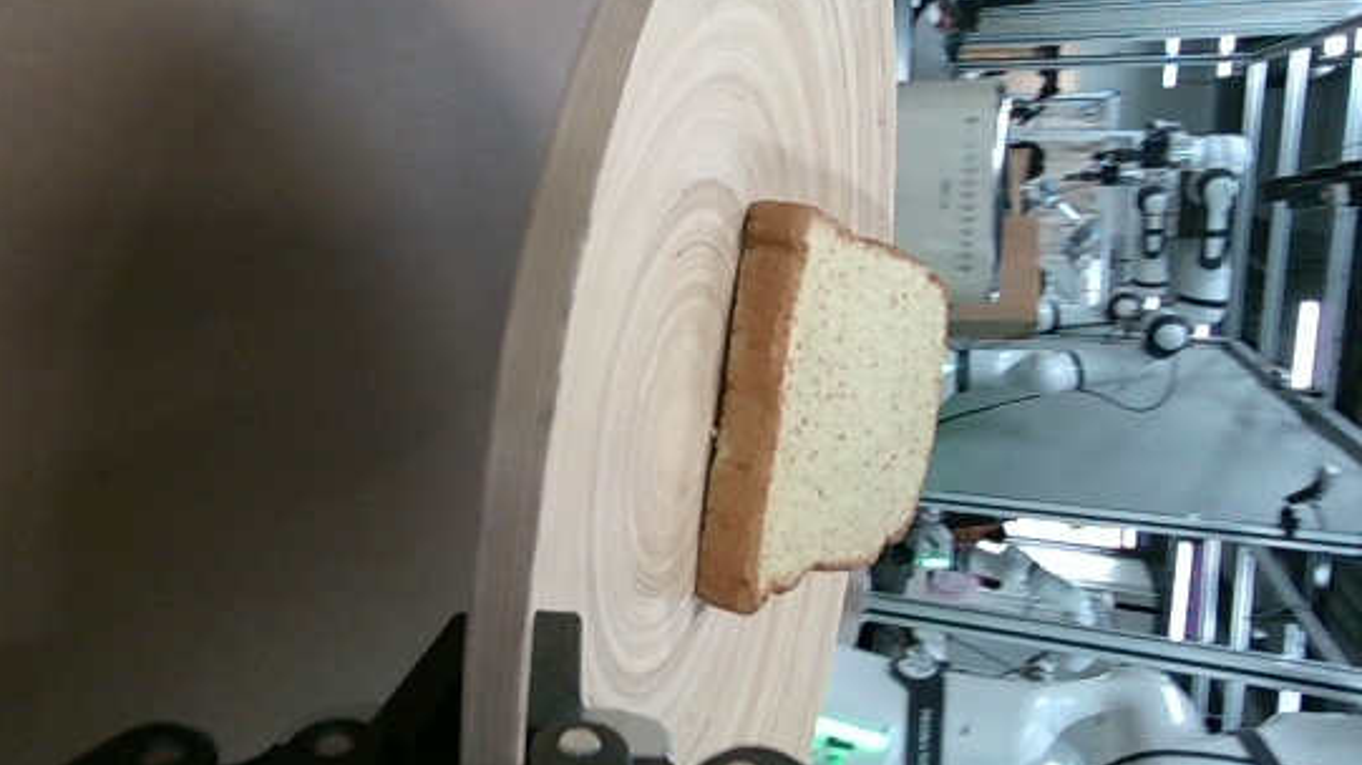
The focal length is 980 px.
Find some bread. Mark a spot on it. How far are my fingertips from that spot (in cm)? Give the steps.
Where the fingertips would meet: at (502, 669), depth ≈ 16.4 cm
Bread: at (839, 320), depth ≈ 25.2 cm
Ahead = object depth − fingertip depth = 25.2 − 16.4 = 8.8 cm
Right of the fingertips ≈ 8.1 cm
Down from the fingertips ≈ -5.7 cm
Straight-line distance = √(ahead² + right² + down²) = √(8.8² + 8.1² + (-5.7)²) = 13.2 cm
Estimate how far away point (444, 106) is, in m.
0.31
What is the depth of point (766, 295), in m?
0.24
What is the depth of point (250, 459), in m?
0.23
